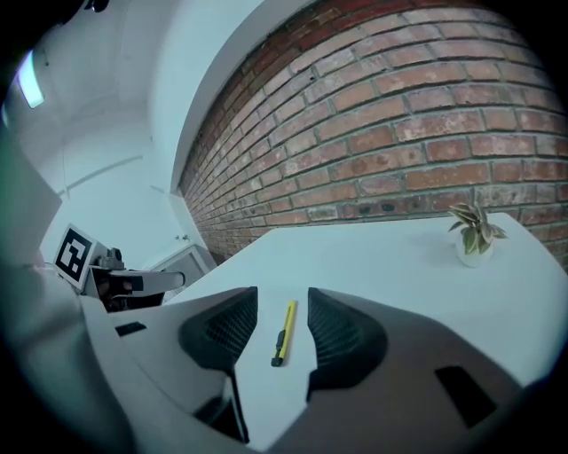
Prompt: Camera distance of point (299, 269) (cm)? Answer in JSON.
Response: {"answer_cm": 27.3}

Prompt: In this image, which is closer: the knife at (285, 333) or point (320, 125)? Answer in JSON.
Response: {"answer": "knife at (285, 333)"}

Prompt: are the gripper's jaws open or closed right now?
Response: the jaws are open.

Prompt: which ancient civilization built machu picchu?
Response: the inca

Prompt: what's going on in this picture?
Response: a gripper is held open over a white table with a thin yellow tool on it, next to a brick wall with a small potted plant nearby.

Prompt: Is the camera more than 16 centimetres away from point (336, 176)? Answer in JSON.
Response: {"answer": true}

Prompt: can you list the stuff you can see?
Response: a gripper with black fingers, a yellow utility knife, a potted plant, a white table, a brick wall and a black and white square marker.

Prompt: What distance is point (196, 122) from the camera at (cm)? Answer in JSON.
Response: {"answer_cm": 53.8}

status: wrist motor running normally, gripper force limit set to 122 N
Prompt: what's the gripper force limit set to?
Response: 122 N

